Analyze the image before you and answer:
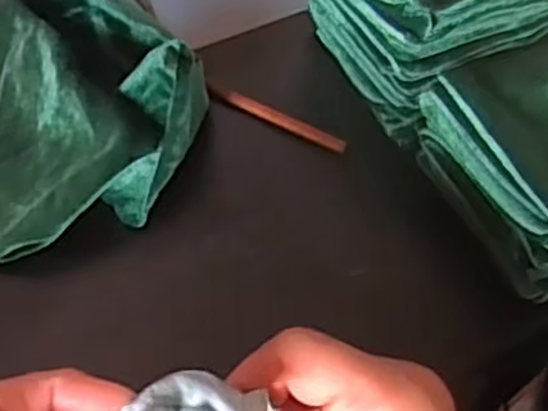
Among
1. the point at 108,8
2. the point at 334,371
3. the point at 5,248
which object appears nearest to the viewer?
the point at 334,371

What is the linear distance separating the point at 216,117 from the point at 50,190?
0.099 meters

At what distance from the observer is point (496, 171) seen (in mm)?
340

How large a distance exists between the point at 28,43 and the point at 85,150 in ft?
0.249

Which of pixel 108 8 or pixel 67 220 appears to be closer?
pixel 67 220

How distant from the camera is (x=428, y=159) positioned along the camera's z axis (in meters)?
0.397

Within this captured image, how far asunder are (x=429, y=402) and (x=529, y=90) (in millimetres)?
183

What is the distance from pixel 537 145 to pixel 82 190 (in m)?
0.210

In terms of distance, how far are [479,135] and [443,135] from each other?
0.064ft

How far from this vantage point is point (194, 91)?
390 millimetres

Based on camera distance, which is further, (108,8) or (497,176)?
(108,8)

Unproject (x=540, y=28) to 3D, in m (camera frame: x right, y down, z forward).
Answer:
(0.140, -0.093, 0.394)

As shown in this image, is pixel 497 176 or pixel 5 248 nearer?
pixel 497 176

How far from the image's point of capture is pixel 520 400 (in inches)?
24.58

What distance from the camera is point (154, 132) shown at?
38.0cm

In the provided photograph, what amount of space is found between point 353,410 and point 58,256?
193 millimetres

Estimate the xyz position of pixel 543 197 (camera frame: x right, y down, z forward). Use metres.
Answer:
(0.114, -0.004, 0.320)

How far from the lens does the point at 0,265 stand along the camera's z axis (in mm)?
381

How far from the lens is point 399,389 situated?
0.805 feet

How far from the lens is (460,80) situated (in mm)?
359

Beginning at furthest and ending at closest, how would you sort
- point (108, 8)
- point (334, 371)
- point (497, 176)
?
point (108, 8) > point (497, 176) > point (334, 371)

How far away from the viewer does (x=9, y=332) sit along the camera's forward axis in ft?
1.249

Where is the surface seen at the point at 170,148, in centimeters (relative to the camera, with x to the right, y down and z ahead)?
(-5.0, -2.8, 38.7)
